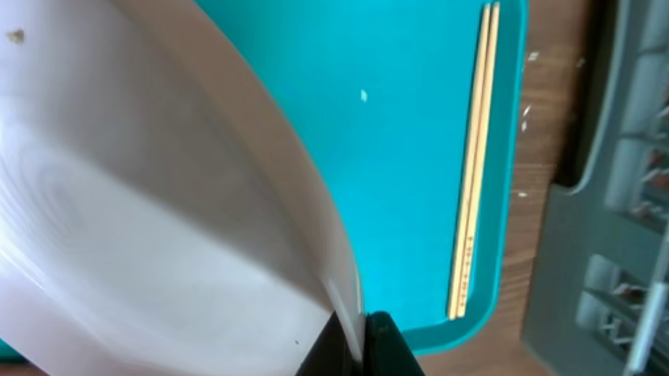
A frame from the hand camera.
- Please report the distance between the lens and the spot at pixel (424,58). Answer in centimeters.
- 28.1 cm from the camera.
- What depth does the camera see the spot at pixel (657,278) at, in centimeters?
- The camera is 25.1 cm from the spot at pixel (657,278).
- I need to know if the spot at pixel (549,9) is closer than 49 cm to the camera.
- yes
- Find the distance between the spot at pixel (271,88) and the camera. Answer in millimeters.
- It's roughly 271 mm from the lens.
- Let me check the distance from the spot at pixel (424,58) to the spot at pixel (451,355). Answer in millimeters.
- It's about 257 mm.
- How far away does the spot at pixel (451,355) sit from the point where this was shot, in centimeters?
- About 37.5 cm.
